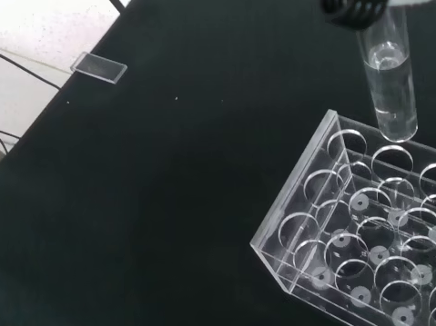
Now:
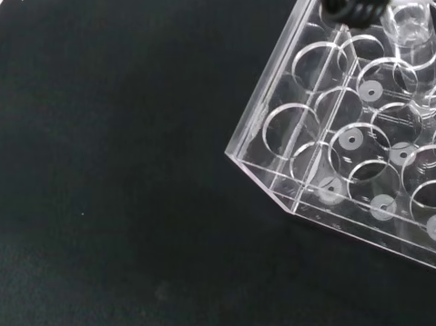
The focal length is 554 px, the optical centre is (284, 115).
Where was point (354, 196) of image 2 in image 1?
[339, 285]
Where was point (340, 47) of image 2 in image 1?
[338, 172]
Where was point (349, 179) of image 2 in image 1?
[336, 273]
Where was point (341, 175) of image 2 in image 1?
[331, 268]
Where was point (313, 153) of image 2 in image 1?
[310, 247]
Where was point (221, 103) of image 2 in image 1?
[238, 201]
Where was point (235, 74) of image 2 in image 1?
[250, 178]
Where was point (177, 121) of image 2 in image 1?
[200, 212]
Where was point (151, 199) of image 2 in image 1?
[175, 276]
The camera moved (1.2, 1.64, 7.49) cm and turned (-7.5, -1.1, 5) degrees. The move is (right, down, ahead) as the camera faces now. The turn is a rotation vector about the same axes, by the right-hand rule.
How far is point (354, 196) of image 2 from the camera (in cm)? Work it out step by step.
Same point in image 1: (339, 285)
Lens distortion: small
Without the rotation = (339, 285) rotated by (7.5, 1.1, -5) degrees = (359, 203)
Disparity in y = 203 - 196 = 7 px, too small to triangulate
Depth ≈ 23.7 cm
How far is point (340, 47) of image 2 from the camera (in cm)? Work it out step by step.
Same point in image 1: (338, 172)
Lens distortion: small
Without the rotation = (338, 172) rotated by (7.5, 1.1, -5) degrees = (350, 94)
Disparity in y = 94 - 47 = 47 px
Pixels from centre = 94 - 115 = -21 px
Depth = (focal length * move down - pixels from centre * move ahead) / disparity = (554 * 1.64 - (-21) * 7.49) / 47 = (908.56 - (-157.29)) / 47 = 1065.85 / 47 = 22.7 cm
